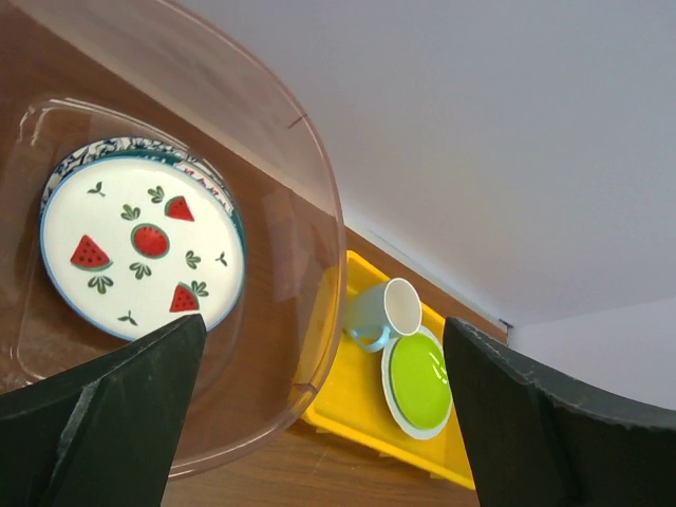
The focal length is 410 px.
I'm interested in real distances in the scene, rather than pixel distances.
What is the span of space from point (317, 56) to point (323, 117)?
0.090m

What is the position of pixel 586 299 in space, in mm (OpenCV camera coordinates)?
(524, 92, 884)

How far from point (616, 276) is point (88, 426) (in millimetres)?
917

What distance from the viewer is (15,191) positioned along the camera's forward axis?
391 millimetres

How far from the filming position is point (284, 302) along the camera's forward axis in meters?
0.482

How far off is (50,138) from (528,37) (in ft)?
1.685

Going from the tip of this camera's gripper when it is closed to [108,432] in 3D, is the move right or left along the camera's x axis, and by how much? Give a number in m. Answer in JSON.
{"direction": "left", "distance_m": 0.042}

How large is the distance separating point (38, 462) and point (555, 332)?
3.541ft

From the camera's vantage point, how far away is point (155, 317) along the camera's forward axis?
40.6 cm

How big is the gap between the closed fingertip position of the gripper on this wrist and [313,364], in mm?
256

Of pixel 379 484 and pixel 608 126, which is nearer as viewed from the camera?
pixel 608 126

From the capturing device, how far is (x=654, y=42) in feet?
1.378

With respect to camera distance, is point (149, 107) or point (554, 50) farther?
point (149, 107)

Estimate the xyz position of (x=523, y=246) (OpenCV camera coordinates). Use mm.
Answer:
(327, -19, 751)

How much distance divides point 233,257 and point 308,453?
0.270 metres

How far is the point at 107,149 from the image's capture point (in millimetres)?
441

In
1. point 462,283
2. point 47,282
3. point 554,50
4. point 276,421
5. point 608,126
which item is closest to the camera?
point 276,421

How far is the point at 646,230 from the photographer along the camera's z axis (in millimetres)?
668

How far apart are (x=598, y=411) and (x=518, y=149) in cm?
55.9

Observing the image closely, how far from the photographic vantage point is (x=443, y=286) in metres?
0.865

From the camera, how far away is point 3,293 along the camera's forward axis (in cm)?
36.3

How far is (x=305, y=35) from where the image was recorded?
461 mm

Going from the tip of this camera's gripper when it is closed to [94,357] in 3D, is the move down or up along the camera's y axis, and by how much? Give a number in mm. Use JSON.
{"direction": "down", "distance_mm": 74}

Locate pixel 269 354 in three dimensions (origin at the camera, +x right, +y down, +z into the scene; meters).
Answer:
(-0.097, 0.126, 0.532)

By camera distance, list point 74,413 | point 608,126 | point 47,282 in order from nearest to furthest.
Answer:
point 74,413, point 47,282, point 608,126

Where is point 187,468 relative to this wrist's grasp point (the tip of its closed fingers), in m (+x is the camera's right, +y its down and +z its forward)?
(-0.099, 0.120, 0.131)

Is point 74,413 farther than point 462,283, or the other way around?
point 462,283
